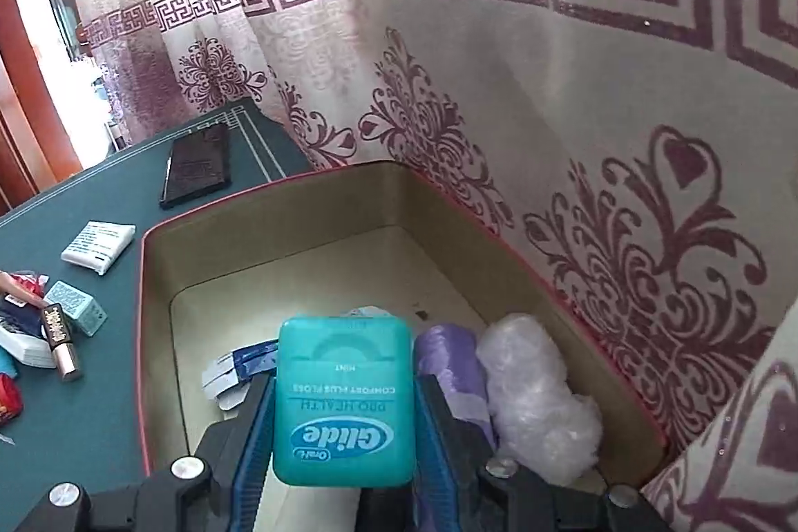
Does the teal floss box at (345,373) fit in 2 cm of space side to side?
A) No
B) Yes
A)
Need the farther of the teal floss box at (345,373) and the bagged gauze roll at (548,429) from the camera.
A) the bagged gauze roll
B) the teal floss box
A)
